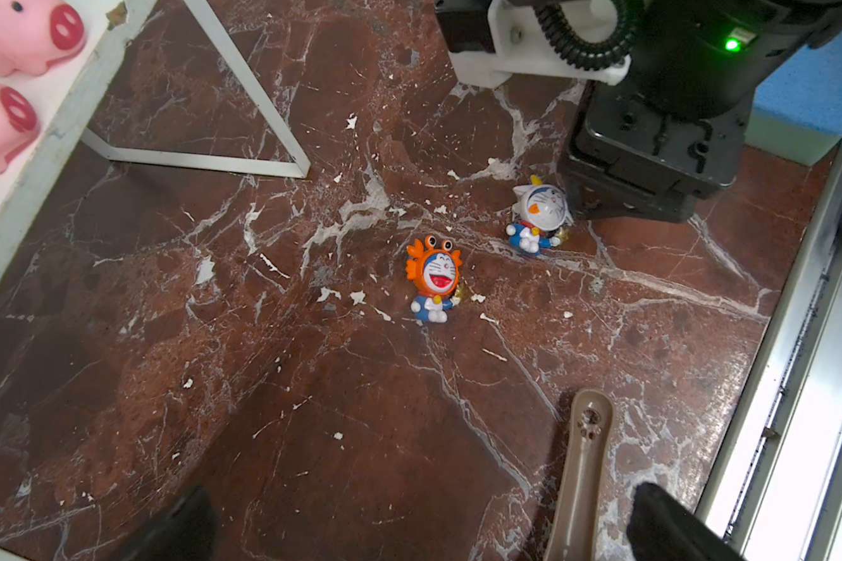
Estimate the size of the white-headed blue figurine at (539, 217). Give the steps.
Actual span: about 4.9 cm
Endpoints: (533, 255), (546, 184)
Apparent span = sqrt((546 - 533)^2 + (255 - 184)^2) = 72 px
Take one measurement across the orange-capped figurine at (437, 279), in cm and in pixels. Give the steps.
Actual span: about 3.1 cm
Endpoints: (408, 278), (459, 280)
Apparent span = sqrt((459 - 408)^2 + (280 - 278)^2) = 51 px
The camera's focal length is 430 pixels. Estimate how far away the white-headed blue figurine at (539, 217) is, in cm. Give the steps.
Depth = focal length * actual span / apparent span = 430 * 4.9 / 72 = 29.3 cm
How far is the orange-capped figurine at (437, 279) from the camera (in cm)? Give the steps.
Depth = focal length * actual span / apparent span = 430 * 3.1 / 51 = 26.1 cm
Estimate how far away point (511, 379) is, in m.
0.253
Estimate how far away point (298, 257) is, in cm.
31.2
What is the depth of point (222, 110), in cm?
38.1
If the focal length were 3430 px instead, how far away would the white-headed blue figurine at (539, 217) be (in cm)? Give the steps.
Depth = focal length * actual span / apparent span = 3430 * 4.9 / 72 = 233.4 cm
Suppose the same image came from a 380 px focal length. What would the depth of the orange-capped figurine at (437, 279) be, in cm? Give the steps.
Depth = focal length * actual span / apparent span = 380 * 3.1 / 51 = 23.1 cm
